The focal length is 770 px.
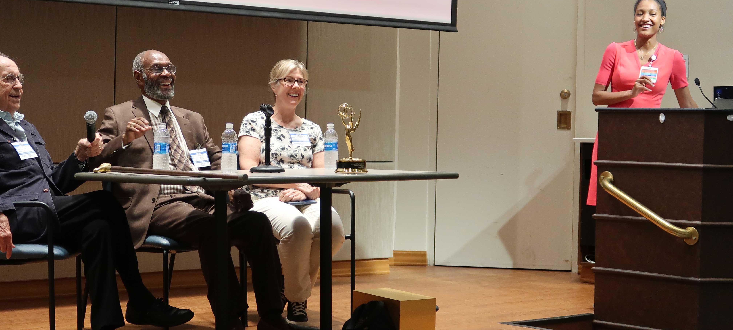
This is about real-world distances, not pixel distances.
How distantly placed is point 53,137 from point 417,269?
2.58 meters

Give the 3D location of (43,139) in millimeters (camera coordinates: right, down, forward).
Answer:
(-1500, -119, 3515)

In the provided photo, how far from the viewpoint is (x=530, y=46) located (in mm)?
5373

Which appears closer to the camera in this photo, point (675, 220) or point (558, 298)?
point (675, 220)

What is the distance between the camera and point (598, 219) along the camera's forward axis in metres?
3.70

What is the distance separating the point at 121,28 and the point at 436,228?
2603 mm

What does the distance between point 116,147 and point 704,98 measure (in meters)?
3.85

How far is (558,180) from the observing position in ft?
17.6

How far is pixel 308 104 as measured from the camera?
473 centimetres

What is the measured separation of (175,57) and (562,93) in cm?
263

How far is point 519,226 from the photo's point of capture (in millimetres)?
5432

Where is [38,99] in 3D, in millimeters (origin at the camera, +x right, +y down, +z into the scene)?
(-1648, -331, 3803)

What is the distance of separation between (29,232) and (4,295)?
53.5 inches

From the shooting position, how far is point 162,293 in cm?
417

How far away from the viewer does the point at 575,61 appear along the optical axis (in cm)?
535

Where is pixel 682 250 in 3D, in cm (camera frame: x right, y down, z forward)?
(138, 37, 342)

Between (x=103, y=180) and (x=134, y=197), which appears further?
(x=134, y=197)

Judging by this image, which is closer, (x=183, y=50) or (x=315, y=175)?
(x=315, y=175)

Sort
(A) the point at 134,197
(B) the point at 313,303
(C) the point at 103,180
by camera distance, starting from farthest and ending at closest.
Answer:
1. (B) the point at 313,303
2. (A) the point at 134,197
3. (C) the point at 103,180

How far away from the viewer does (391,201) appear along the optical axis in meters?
5.06

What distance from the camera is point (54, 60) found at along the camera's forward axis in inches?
152

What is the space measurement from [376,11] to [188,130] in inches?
67.9

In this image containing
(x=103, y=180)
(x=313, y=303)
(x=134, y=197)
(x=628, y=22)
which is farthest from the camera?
(x=628, y=22)
